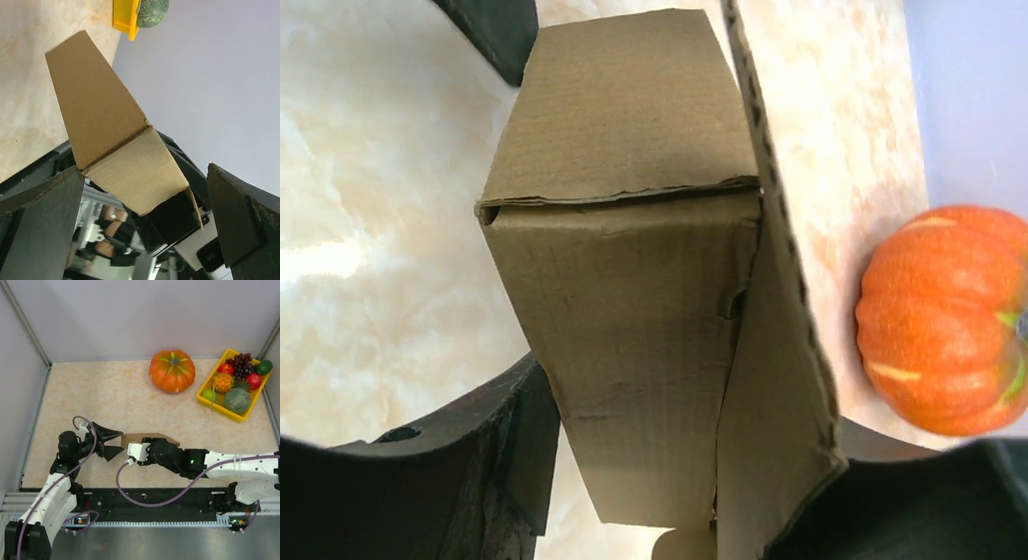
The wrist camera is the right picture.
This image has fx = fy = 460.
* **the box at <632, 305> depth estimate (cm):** 9
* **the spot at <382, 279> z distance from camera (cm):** 22
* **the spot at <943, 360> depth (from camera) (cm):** 38
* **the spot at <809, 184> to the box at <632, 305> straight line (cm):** 39
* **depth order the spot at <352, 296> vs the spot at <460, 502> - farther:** spot at <352, 296>
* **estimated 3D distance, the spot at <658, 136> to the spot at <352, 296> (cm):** 20
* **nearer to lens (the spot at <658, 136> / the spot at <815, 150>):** spot at <658, 136>
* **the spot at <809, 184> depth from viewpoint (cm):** 43
